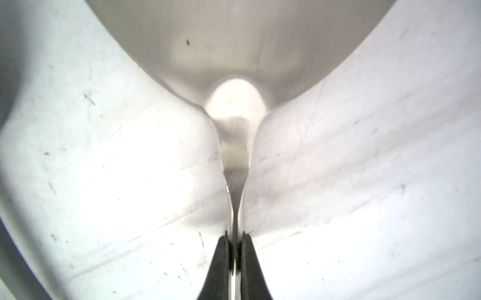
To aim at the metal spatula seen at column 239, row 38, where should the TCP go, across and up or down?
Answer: 0.2 cm right / 9.5 cm up
